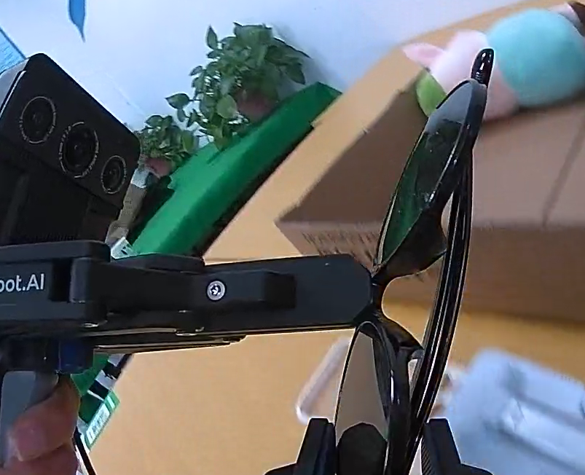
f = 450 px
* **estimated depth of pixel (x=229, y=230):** 79.1 centimetres
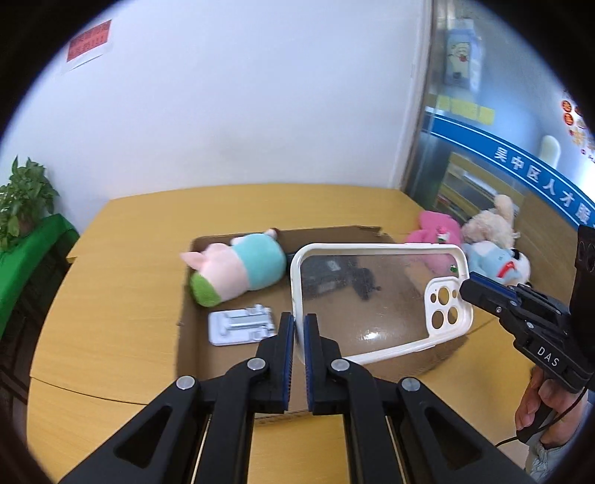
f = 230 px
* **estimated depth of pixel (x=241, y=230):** 61.2 centimetres
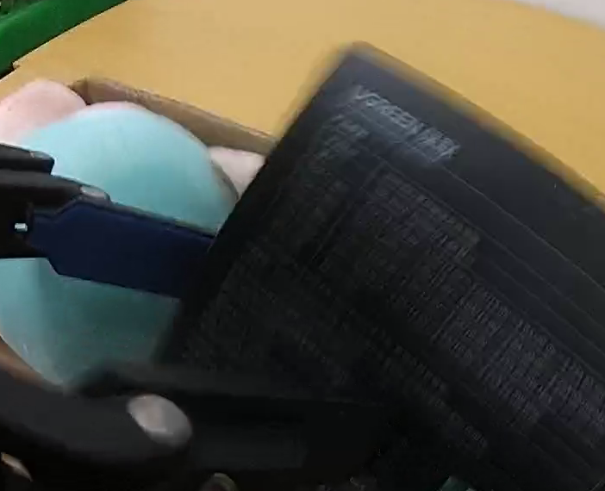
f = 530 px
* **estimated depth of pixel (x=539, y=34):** 44.7 centimetres
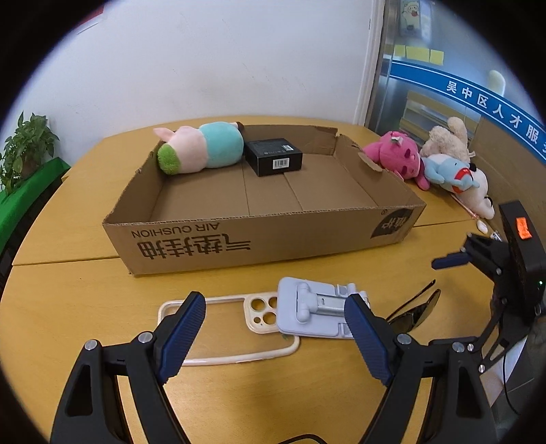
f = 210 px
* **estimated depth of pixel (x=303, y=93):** 81.7 centimetres
